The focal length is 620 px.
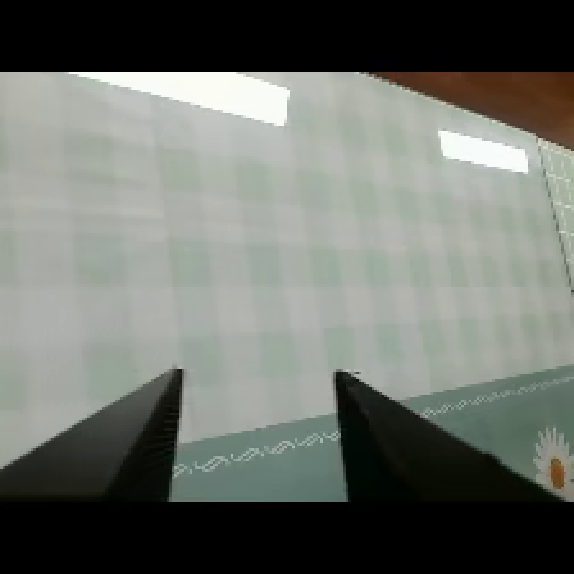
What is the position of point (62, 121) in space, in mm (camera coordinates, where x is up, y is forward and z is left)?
(126, 440, 146)

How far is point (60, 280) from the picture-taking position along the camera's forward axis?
1.350ft

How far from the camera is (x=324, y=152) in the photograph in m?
0.623

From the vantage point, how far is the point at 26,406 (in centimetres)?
37.9

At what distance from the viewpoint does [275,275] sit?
0.542 metres

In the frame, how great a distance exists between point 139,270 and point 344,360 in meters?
0.221

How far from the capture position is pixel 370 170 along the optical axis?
669mm

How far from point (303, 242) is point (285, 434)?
0.586ft

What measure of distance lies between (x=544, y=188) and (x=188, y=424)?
0.756 metres

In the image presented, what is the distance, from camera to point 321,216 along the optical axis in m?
0.599

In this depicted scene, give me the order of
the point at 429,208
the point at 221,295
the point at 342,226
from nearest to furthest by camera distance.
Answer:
the point at 221,295
the point at 342,226
the point at 429,208

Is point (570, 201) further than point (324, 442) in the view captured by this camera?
Yes

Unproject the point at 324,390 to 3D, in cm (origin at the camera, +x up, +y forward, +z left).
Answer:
(-8.4, 54.9, -5.1)

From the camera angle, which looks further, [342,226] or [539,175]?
[539,175]

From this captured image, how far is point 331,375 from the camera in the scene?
1.840 ft

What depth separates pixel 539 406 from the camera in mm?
802

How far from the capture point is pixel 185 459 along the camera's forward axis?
0.443 m

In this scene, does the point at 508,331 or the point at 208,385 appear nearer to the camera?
the point at 208,385

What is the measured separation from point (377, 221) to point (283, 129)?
0.146 metres

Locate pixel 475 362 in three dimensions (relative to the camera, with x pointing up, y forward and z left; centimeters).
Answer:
(-7.7, 72.3, -24.4)

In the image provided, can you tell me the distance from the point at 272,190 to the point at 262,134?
0.181 ft

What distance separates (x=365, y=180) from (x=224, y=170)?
19.2cm

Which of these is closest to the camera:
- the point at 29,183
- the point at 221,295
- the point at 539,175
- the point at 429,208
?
the point at 29,183
